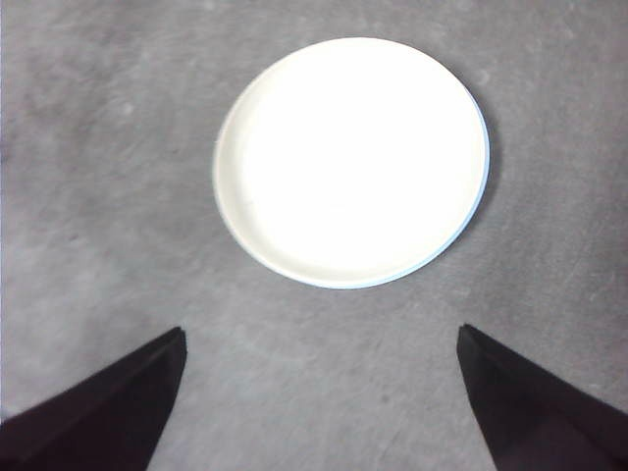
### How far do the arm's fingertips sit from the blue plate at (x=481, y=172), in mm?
Roughly 234mm

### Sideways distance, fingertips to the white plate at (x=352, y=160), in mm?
Right: 25mm

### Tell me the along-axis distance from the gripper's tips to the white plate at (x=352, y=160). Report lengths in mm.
Roughly 253mm

